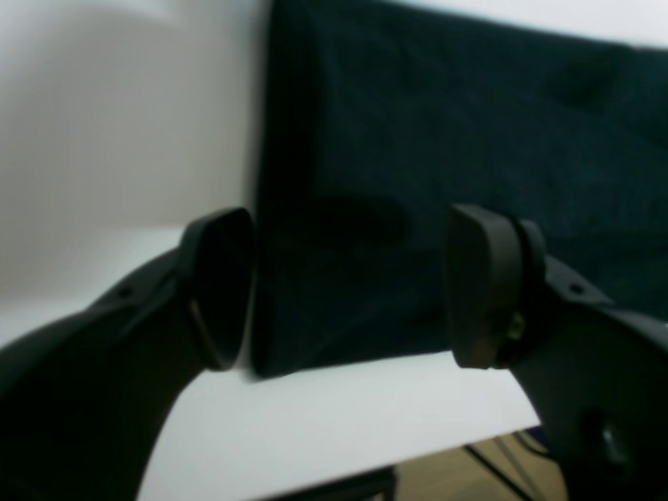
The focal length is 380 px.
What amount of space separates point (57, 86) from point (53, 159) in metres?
0.025

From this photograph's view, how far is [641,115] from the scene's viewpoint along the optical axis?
22.8 centimetres

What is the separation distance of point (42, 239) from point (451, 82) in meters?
0.185

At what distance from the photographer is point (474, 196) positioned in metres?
0.183

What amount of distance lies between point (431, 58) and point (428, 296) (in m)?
0.116

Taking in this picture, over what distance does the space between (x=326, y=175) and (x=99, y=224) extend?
0.292 feet

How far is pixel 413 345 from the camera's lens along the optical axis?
0.195 meters

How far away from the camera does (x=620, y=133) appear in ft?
0.739

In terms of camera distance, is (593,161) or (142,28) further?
(593,161)

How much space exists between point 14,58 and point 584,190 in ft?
0.875

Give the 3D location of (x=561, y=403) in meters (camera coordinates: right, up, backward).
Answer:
(0.045, -0.030, -0.071)

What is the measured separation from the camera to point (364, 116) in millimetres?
168

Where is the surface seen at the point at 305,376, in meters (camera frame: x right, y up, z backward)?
(-0.013, -0.060, -0.181)

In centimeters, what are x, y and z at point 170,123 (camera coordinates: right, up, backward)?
(-6.1, 4.8, -14.7)

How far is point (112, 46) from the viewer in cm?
13.8

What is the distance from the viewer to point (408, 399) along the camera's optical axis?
0.200 meters

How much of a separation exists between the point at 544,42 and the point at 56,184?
0.237 m

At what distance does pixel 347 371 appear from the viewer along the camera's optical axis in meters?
0.188

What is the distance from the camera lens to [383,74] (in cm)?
17.1

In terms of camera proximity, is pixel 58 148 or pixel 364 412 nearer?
pixel 58 148
